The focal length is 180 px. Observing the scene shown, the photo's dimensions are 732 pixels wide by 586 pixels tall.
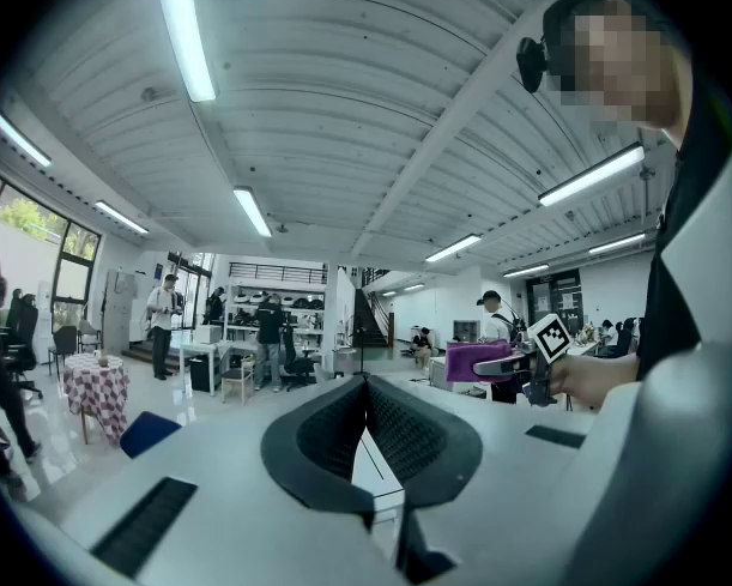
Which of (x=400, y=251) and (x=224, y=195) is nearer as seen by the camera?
(x=224, y=195)

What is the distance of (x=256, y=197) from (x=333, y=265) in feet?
8.555

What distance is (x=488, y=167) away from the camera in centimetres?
165.8

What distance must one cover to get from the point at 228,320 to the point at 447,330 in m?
6.427

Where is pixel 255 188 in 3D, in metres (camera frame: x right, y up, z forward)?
(-1.580, 1.497, 2.128)

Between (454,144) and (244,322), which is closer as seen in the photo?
(454,144)

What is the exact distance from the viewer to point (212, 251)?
374.6 cm

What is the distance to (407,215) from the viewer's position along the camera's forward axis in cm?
292.8

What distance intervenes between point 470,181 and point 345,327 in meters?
6.119

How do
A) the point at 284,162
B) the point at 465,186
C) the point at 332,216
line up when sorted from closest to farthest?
1. the point at 284,162
2. the point at 465,186
3. the point at 332,216

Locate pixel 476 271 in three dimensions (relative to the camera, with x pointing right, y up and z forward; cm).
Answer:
(341.3, 66.0, 507.3)

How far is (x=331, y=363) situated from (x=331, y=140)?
4.079 m

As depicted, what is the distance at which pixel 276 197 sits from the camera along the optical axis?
2.378m

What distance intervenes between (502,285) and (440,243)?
3.100 meters

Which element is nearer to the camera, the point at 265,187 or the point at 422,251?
the point at 265,187

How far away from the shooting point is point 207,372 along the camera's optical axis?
92.58 inches

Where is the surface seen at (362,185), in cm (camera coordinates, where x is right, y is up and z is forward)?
(-4.6, 146.0, 221.7)

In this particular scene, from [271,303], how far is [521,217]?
4.842 metres

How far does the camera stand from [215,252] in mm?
3769

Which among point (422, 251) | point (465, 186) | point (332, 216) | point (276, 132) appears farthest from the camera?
point (422, 251)

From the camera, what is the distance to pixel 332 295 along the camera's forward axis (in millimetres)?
4366

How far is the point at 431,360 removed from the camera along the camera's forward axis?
199.8cm

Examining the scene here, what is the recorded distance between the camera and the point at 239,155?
149.1 cm
